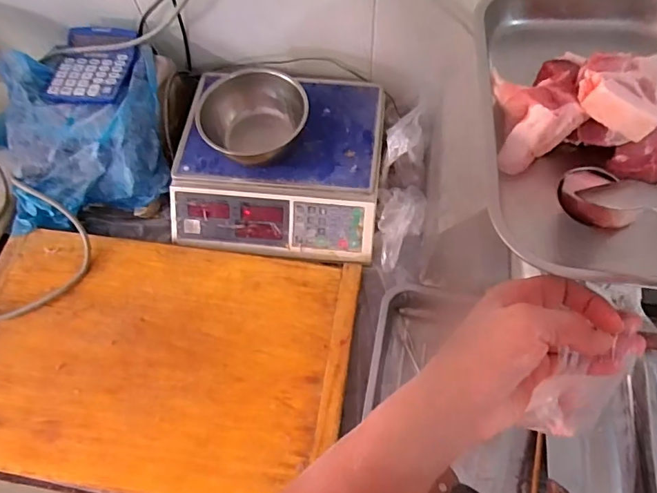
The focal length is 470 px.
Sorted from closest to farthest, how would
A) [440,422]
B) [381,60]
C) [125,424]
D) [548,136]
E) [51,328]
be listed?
[440,422], [548,136], [125,424], [51,328], [381,60]

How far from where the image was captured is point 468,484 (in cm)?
58.5

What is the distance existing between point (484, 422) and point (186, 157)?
0.626m

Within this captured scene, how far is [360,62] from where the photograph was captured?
819 mm

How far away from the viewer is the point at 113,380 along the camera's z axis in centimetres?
67.7

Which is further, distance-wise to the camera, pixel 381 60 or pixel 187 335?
pixel 381 60

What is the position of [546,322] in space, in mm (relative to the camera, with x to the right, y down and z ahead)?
(133, 46, 283)

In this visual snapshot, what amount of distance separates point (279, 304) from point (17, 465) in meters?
0.407

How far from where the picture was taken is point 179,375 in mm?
676

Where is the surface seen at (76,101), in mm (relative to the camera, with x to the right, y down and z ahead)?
(-397, -229, 743)

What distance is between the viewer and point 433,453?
29.7cm

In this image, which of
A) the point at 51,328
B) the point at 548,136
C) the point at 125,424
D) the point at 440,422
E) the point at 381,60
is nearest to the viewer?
the point at 440,422

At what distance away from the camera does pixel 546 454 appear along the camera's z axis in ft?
2.003

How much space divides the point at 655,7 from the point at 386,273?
472 millimetres

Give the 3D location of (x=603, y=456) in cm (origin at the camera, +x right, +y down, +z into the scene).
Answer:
(36.7, 28.0, 61.4)

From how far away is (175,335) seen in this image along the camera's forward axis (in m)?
0.702

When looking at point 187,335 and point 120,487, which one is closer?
point 120,487

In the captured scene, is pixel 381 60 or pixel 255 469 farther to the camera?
pixel 381 60

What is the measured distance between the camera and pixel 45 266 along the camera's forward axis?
2.498 ft

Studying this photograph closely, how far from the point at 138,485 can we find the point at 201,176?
0.447 metres

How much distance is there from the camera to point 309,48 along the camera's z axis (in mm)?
816

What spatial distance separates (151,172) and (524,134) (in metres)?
0.606

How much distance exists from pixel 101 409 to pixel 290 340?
27.8cm
